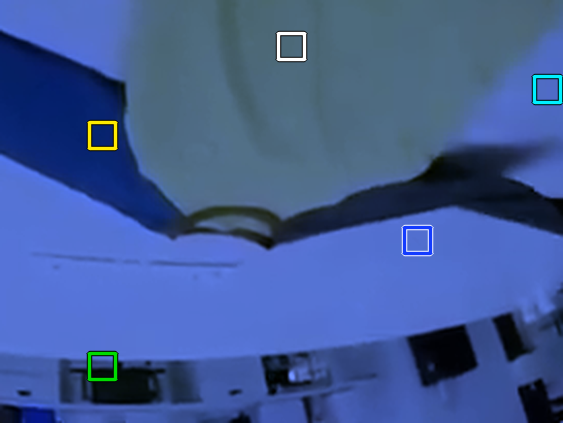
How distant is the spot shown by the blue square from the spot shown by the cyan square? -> 0.332 metres
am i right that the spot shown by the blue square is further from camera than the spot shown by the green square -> No
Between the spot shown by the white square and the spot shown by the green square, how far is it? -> 3.269 metres
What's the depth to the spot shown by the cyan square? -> 0.394 metres
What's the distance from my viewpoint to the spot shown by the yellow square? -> 0.337 metres
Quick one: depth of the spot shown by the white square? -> 0.297 metres
